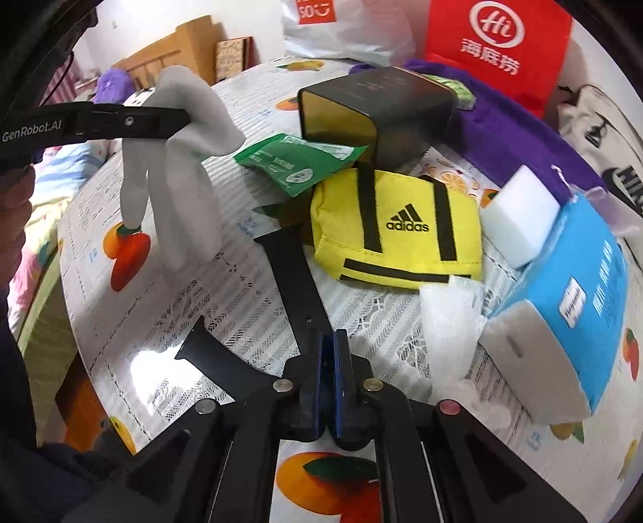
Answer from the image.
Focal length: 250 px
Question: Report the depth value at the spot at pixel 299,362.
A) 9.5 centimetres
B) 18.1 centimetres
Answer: A

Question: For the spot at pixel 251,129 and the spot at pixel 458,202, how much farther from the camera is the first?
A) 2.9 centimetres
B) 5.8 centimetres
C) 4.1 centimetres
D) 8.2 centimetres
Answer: D

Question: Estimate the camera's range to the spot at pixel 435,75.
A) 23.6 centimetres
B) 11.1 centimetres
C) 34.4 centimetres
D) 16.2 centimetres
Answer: A

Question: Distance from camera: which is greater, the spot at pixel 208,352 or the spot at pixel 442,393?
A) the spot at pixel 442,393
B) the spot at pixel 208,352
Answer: B

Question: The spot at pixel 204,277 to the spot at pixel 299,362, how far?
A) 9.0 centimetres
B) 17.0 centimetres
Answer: A

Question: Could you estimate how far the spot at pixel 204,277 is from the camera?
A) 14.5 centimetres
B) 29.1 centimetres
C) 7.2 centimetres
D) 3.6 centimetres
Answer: A

